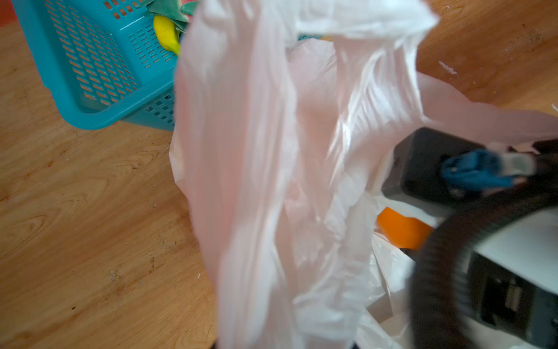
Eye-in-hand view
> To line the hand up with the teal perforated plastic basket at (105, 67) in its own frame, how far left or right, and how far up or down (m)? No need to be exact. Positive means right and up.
[-0.21, 0.08]
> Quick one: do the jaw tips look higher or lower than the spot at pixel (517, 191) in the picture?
lower
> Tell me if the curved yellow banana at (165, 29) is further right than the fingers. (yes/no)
no
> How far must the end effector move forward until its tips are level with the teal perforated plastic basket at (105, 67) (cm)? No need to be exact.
20
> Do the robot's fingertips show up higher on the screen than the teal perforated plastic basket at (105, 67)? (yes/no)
no
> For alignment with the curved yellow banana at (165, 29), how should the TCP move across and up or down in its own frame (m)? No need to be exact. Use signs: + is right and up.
[-0.16, 0.13]
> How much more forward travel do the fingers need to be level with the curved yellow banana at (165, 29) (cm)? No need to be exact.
26
